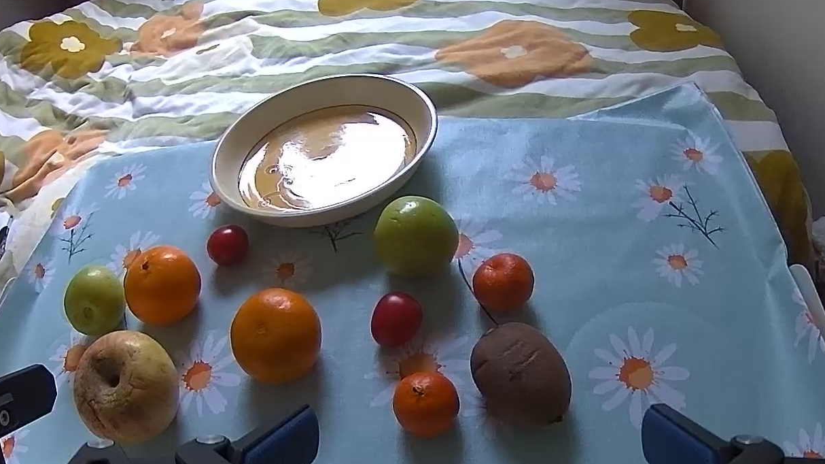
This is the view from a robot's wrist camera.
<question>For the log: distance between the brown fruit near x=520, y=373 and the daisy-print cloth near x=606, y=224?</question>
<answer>16.6 cm</answer>
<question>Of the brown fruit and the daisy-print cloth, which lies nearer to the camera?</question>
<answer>The brown fruit</answer>
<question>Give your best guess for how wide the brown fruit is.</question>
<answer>4.9 cm</answer>
